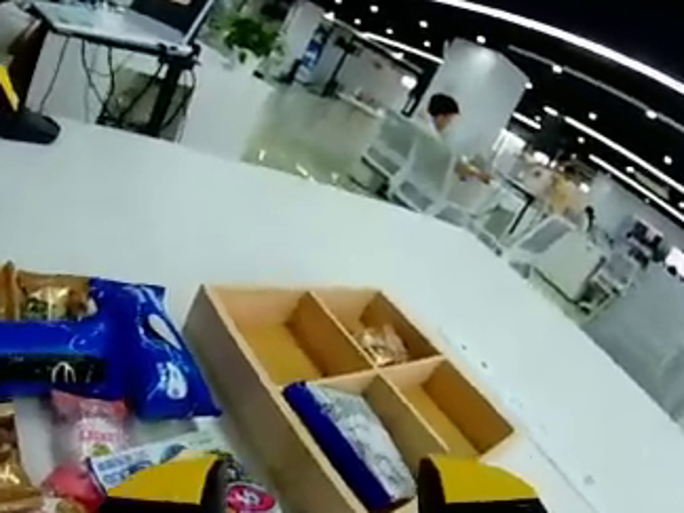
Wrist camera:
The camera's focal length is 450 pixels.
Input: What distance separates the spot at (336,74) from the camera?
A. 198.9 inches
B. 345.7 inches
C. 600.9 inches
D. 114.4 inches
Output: A. 198.9 inches
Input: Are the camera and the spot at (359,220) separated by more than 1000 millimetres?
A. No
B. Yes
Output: A. No
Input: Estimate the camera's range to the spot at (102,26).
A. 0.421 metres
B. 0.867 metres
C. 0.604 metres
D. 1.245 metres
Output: C. 0.604 metres
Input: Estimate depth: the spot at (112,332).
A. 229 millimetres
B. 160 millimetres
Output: A. 229 millimetres
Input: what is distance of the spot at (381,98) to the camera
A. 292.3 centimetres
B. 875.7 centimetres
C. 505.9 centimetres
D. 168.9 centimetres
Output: C. 505.9 centimetres
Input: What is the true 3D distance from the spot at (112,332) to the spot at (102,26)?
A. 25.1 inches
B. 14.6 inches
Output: A. 25.1 inches
